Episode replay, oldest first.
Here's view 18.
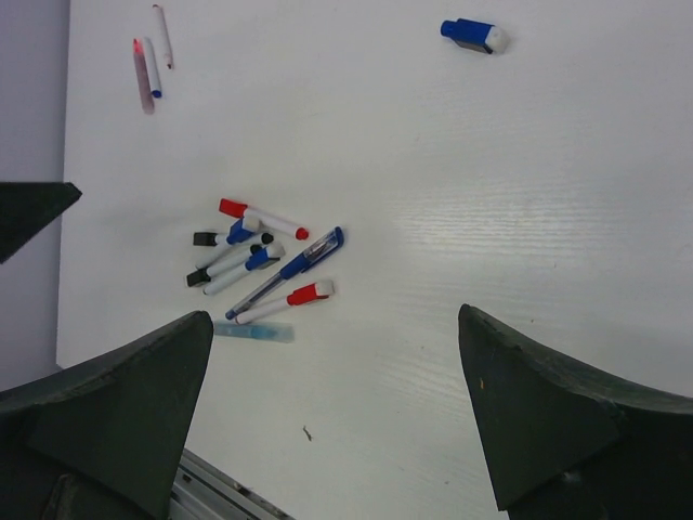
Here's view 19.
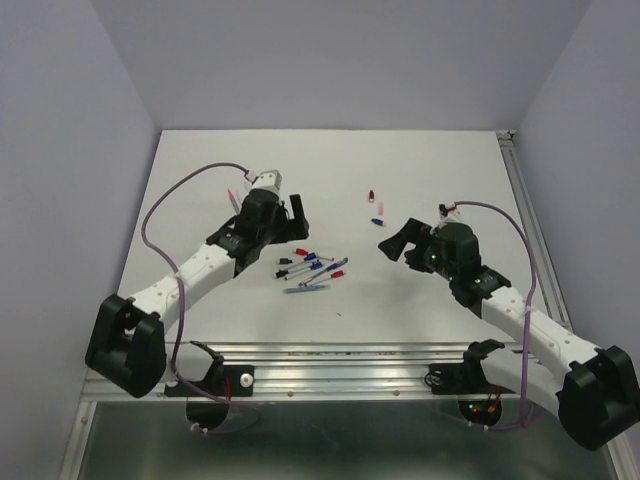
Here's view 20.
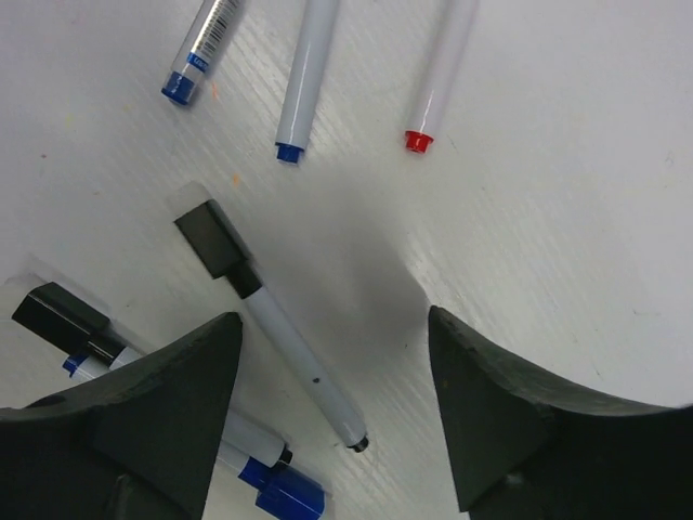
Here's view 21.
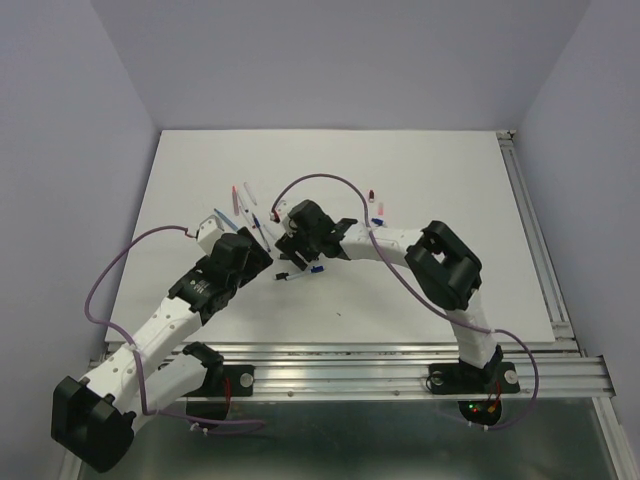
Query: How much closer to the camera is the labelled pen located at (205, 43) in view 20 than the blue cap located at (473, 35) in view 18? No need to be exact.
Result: 10 centimeters
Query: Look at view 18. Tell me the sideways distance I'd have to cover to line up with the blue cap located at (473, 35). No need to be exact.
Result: right 7 centimeters
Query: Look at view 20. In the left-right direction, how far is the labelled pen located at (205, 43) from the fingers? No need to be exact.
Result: left 4 centimeters
